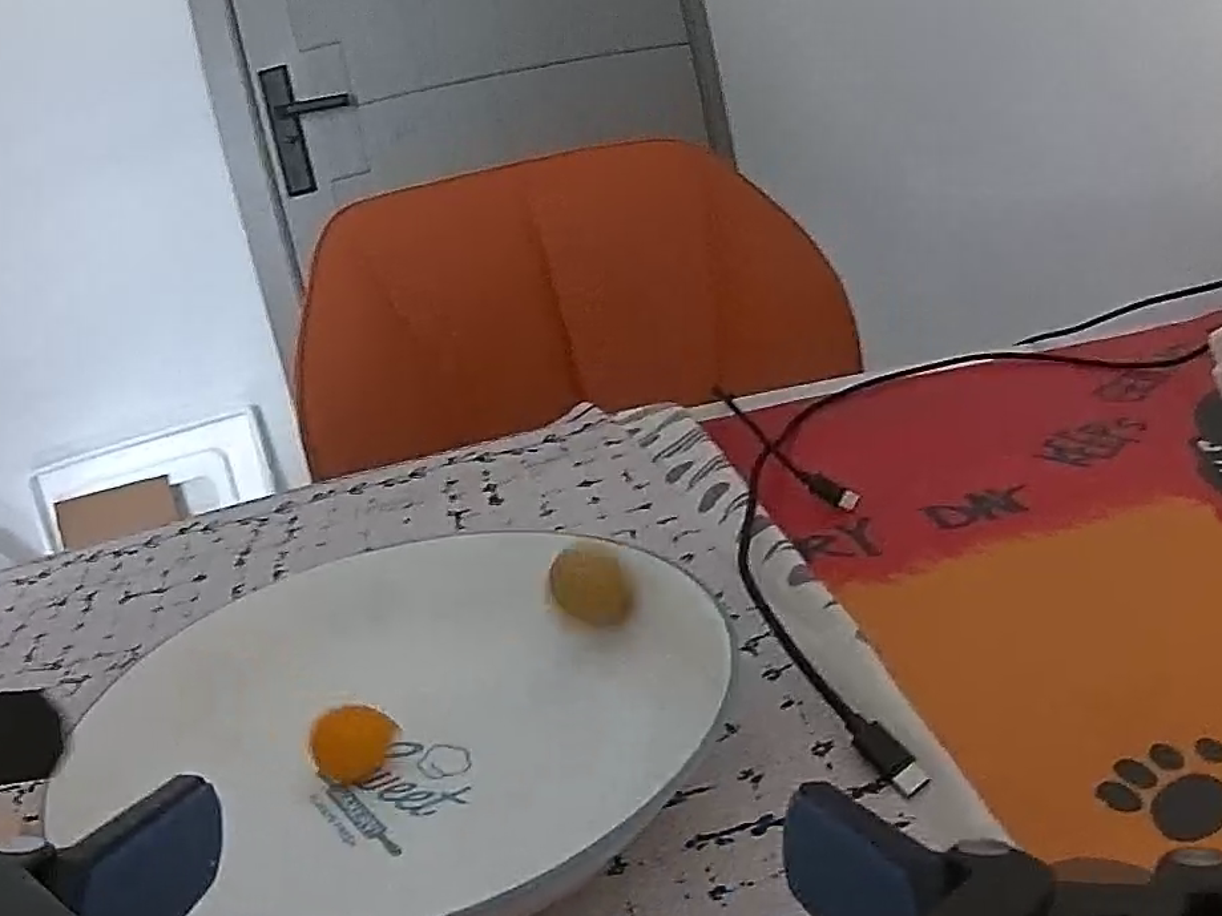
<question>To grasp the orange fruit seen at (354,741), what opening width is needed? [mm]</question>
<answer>26mm</answer>
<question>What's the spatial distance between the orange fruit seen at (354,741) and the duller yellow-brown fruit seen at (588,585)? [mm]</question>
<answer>90mm</answer>
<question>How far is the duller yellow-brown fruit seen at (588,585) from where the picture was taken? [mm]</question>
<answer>322mm</answer>
